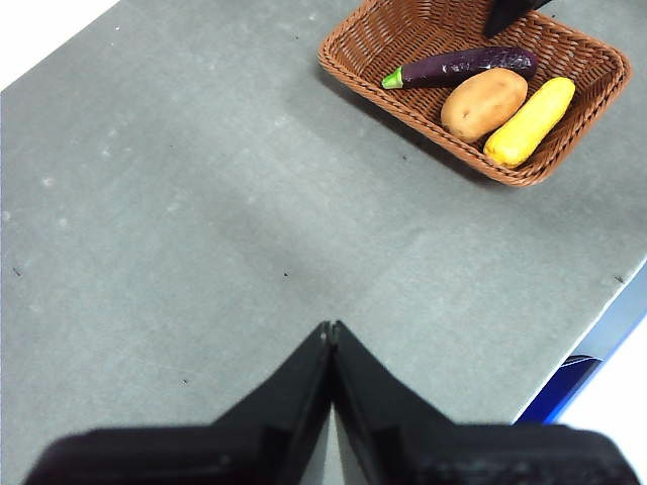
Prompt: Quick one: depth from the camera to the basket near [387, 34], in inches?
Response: Roughly 22.9 in.

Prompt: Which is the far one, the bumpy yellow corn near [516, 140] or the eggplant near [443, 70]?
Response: The eggplant.

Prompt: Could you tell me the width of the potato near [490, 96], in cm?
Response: Roughly 6.0 cm.

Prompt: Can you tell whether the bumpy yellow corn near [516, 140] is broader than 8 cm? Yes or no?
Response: No.

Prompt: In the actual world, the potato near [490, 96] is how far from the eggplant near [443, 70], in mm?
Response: Roughly 75 mm.

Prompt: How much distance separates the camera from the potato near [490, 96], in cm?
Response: Roughly 47.0 cm.

